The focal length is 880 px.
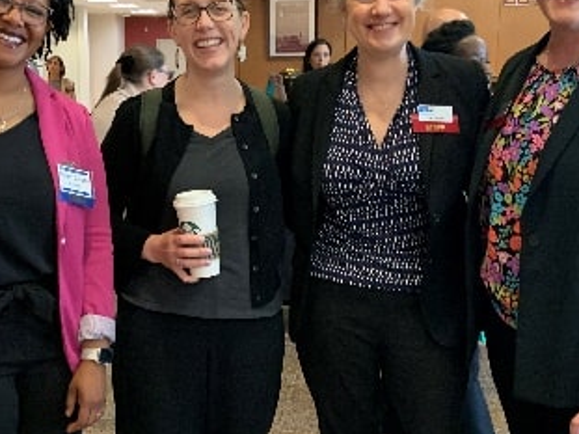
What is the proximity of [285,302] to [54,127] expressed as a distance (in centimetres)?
69

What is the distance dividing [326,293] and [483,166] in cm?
43

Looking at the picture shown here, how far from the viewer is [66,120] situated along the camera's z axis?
1.74 m

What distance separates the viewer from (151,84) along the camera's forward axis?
4.41 meters

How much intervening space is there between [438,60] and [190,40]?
21.6 inches

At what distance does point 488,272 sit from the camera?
1.87 m

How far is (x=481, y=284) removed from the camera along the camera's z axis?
1.91 metres

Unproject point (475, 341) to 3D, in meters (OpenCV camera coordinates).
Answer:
(0.42, 0.28, 1.98)

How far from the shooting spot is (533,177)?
1.71 m

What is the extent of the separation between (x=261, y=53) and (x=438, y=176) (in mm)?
7674

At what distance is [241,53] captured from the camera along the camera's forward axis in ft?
6.59

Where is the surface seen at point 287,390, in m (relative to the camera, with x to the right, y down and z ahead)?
(-0.01, 0.82, 4.15)

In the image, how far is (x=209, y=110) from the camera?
6.18 feet

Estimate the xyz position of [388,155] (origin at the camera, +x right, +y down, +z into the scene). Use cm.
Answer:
(21, -13, 187)

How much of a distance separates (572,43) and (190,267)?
87 centimetres

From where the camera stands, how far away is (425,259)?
74.1 inches

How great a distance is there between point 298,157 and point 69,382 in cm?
69

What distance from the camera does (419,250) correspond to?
1887 millimetres
